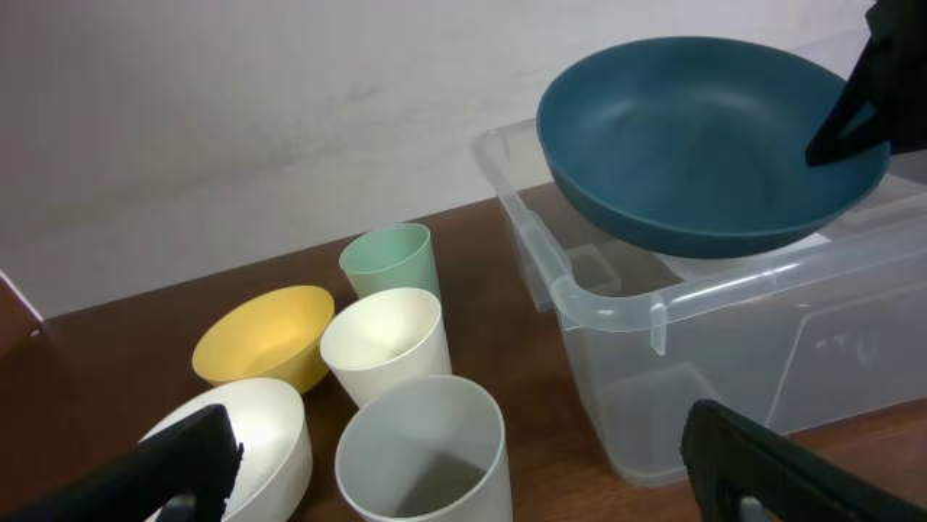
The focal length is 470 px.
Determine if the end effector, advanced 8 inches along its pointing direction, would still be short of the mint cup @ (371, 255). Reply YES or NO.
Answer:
YES
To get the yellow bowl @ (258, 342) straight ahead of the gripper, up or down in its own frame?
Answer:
down
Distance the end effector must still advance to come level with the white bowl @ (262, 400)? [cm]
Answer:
17.9 centimetres
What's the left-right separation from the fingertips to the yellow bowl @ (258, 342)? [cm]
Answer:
left: 18.9 centimetres
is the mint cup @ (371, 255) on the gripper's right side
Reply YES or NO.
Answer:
NO
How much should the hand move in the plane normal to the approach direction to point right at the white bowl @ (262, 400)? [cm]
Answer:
left: 14.1 centimetres and down: 15.8 centimetres
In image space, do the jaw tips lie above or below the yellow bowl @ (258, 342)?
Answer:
below
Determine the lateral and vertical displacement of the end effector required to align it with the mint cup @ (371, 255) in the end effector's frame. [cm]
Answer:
left: 7.9 centimetres and down: 9.8 centimetres
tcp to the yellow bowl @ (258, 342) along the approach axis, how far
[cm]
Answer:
28.2 centimetres
